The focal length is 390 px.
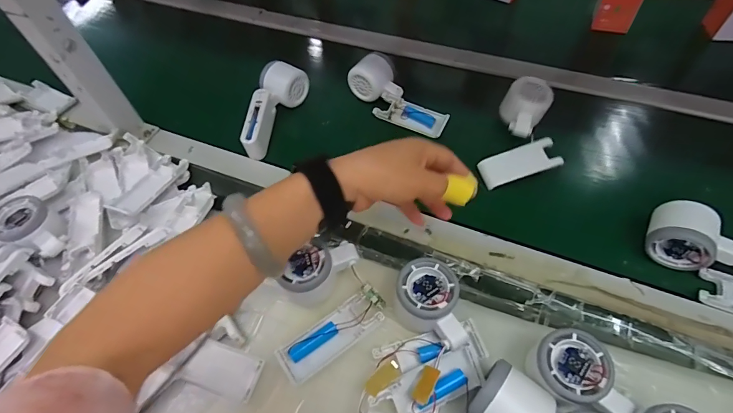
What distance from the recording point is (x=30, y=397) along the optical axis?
0.207m

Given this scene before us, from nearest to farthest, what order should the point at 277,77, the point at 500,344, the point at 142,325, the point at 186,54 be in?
1. the point at 142,325
2. the point at 500,344
3. the point at 277,77
4. the point at 186,54

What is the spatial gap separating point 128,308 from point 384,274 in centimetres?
25.1

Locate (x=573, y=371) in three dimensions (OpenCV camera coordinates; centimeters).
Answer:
(17.2, 13.7, 32.2)

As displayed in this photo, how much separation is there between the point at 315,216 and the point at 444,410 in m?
0.217

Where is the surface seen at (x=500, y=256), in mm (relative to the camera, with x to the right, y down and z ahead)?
(153, 56, 441)

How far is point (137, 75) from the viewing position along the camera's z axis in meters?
0.808

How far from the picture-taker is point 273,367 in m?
0.365

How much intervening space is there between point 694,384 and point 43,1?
770mm

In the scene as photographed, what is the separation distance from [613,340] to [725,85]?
0.615 meters

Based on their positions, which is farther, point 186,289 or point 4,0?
point 4,0

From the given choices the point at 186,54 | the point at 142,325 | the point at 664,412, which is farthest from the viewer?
the point at 186,54

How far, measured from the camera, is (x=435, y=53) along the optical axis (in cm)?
68.3

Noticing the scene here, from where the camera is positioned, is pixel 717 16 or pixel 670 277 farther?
pixel 717 16

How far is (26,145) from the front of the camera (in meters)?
0.541

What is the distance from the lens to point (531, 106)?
520 mm

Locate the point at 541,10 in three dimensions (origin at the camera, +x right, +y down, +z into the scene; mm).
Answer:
(378, -422, 839)

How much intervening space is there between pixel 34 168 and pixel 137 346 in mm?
432

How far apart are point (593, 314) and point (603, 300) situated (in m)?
0.019

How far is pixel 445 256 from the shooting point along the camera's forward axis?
44.2 centimetres

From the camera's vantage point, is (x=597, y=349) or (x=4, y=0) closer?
(x=597, y=349)

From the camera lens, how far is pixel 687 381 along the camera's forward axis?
0.358 m

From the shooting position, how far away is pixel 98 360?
0.233 m
